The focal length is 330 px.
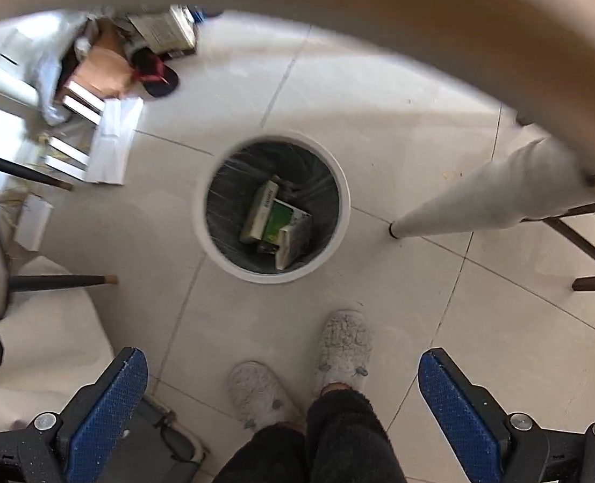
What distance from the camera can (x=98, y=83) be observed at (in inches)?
29.25

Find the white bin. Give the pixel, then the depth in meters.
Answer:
(274, 209), 0.646 meters

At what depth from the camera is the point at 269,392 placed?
673 mm

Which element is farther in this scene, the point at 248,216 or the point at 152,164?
the point at 152,164

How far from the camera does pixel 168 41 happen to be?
75.0 centimetres

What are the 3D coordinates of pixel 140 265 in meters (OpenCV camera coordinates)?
(-0.406, 0.061, 0.791)

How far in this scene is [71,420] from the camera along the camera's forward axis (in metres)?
0.058

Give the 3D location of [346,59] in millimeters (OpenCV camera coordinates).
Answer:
(139, -501, 807)

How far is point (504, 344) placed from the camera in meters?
0.719

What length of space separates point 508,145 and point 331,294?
643 millimetres

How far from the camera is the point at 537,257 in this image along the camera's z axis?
2.402 feet

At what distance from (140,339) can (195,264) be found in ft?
0.849

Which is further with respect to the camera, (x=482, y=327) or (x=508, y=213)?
(x=482, y=327)

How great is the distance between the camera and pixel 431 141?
773 mm

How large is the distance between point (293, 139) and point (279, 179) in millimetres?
153

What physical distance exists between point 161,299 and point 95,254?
0.248 meters

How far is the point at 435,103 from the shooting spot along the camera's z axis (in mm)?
781

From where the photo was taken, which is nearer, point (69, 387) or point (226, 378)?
point (69, 387)
